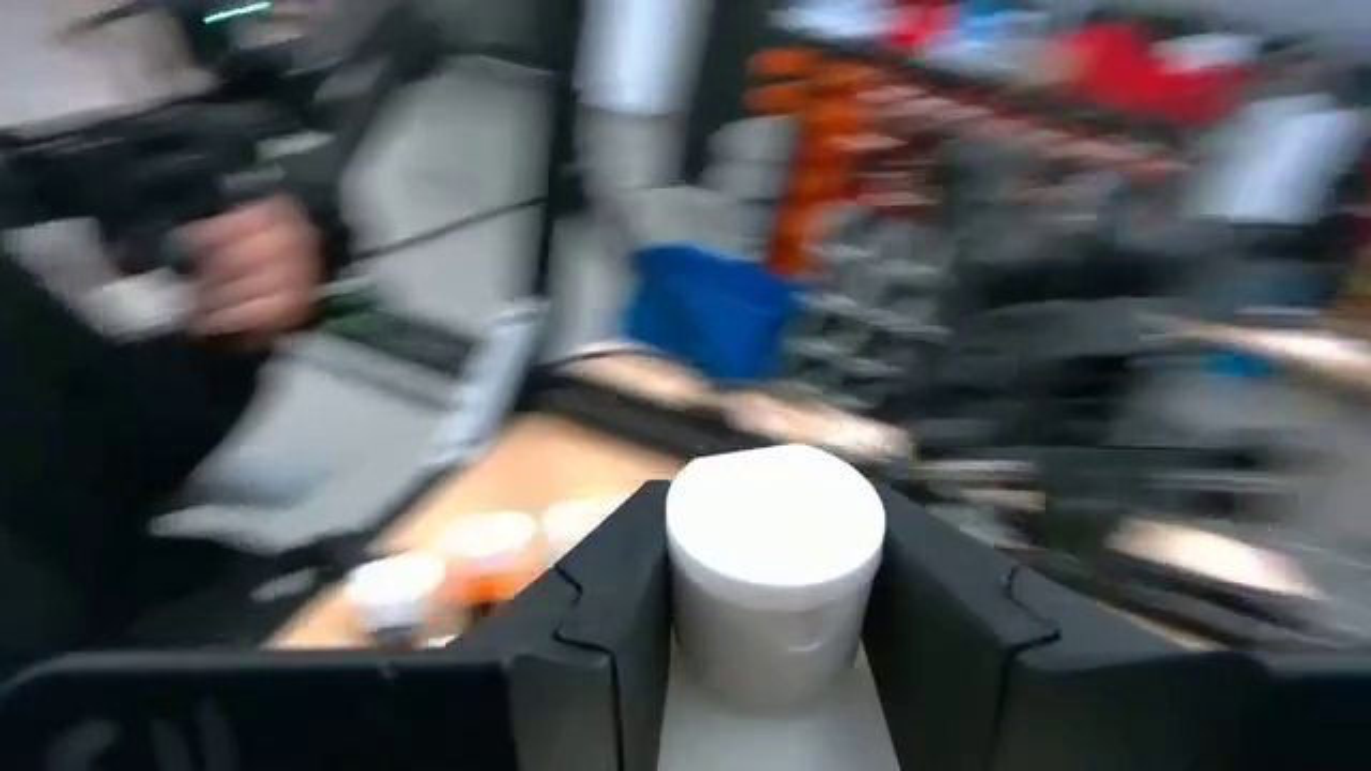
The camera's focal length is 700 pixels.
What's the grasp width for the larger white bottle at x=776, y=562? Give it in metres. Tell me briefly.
I'd estimate 0.025 metres.
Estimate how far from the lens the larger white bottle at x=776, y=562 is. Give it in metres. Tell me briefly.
It's about 0.081 metres away.
